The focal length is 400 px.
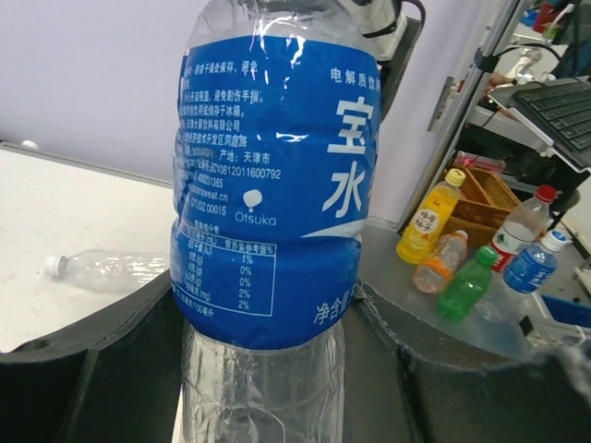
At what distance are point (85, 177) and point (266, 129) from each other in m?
0.903

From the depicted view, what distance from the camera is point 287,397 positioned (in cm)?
10.4

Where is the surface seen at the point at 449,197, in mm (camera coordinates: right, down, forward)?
(292, -45, 773)

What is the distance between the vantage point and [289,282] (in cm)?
8.7

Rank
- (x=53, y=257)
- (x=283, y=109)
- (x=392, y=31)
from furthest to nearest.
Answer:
(x=53, y=257)
(x=392, y=31)
(x=283, y=109)

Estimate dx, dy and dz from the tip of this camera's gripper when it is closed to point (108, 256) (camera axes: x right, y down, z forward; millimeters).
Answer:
(-319, 42, 540)

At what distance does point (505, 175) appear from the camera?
1.376 m

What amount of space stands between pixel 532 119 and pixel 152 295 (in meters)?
0.632

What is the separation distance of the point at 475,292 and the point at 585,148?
27.9 centimetres

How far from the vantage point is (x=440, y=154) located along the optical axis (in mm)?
830

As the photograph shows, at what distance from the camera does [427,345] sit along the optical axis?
0.076 meters

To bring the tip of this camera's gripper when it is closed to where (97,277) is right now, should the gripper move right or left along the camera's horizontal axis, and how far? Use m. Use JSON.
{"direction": "left", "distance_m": 0.318}

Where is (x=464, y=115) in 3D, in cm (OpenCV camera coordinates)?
(32.2, -20.2, 77.9)

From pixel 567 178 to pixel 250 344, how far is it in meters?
1.617

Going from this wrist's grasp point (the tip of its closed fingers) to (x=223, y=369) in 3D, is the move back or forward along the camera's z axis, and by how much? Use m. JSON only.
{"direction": "back", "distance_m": 0.050}

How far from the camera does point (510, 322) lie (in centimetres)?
79.7

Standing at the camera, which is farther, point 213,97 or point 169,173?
point 169,173

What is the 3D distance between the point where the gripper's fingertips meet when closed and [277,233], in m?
0.068

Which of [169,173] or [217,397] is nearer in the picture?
[217,397]

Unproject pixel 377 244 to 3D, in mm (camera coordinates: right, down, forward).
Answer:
(180, 50, 895)

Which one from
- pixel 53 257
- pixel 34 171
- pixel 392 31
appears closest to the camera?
pixel 392 31

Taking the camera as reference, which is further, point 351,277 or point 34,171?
point 34,171

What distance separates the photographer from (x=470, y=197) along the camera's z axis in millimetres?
1142

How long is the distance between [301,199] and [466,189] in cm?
119.3

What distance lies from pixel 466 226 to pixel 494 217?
14.7 cm

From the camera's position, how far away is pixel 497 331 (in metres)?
0.770

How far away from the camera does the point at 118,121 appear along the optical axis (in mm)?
882
